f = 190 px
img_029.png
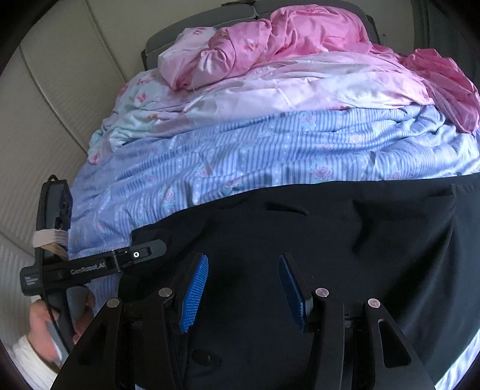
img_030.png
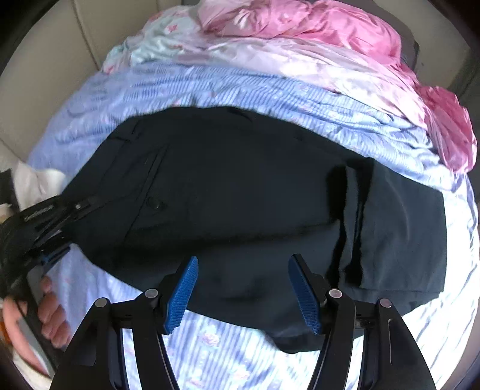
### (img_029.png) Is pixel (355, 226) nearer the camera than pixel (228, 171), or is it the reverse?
pixel (355, 226)

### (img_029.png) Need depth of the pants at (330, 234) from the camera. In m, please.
approximately 0.157 m

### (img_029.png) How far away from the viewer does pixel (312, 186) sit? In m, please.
approximately 0.183 m

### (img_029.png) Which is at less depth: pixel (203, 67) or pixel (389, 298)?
pixel (389, 298)

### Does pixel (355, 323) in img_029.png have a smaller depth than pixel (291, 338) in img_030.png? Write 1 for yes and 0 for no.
1

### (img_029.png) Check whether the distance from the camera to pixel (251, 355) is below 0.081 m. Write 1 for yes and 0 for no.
0

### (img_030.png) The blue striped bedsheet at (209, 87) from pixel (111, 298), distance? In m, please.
approximately 0.376 m

